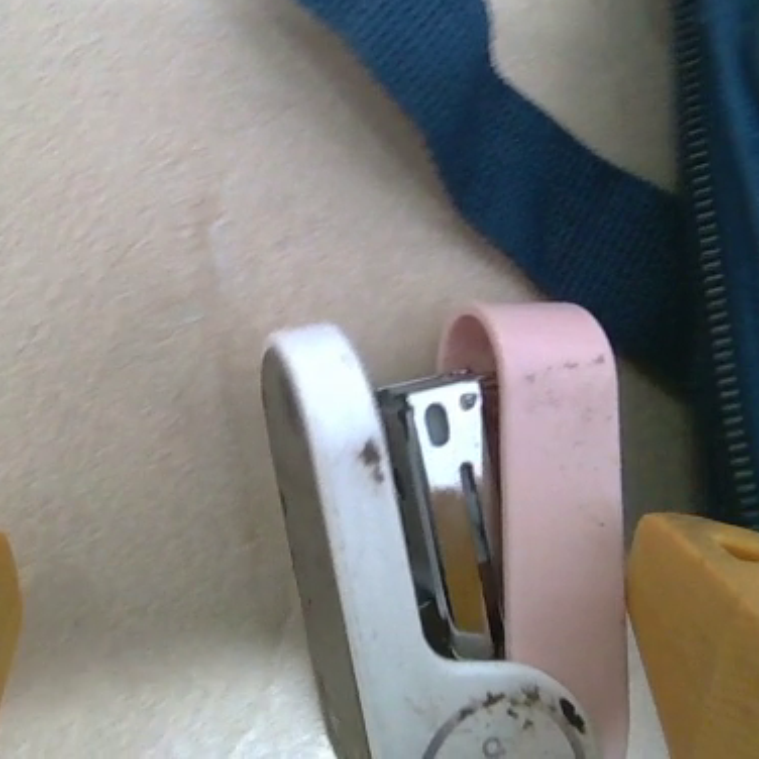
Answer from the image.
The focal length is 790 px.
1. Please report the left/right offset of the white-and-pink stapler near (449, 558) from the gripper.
0.015 m to the right
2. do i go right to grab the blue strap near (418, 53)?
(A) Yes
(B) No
(A)
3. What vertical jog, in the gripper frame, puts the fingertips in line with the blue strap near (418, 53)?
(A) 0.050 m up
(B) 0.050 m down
(A)
